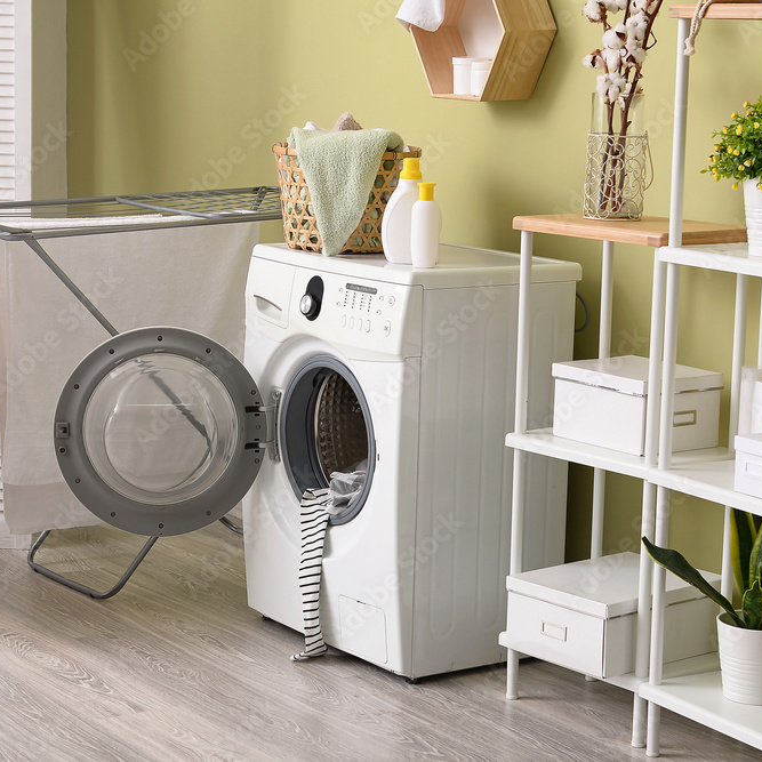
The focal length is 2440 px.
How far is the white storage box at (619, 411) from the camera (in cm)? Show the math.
Endpoints: (553, 398), (720, 413)
True span ~ 30.3 cm
Apparent span = sqrt((720 - 553)**2 + (413 - 398)**2) = 168 px
Distance = focal length * true span / apparent span = 2440 * 30.3 / 168 = 440.1 cm
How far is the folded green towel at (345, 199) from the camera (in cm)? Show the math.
Endpoints: (334, 131), (334, 255)
True span ~ 25.3 cm
Apparent span = 255 - 131 = 124 px
Distance = focal length * true span / apparent span = 2440 * 25.3 / 124 = 497.8 cm
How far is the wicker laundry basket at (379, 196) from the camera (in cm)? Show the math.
Endpoints: (272, 149), (421, 149)
True span ~ 31.5 cm
Apparent span = 421 - 272 = 149 px
Distance = focal length * true span / apparent span = 2440 * 31.5 / 149 = 515.8 cm
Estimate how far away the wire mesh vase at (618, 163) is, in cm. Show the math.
Endpoints: (639, 92), (633, 219)
True span ~ 23.7 cm
Apparent span = sqrt((639 - 633)**2 + (219 - 92)**2) = 127 px
Distance = focal length * true span / apparent span = 2440 * 23.7 / 127 = 455.3 cm
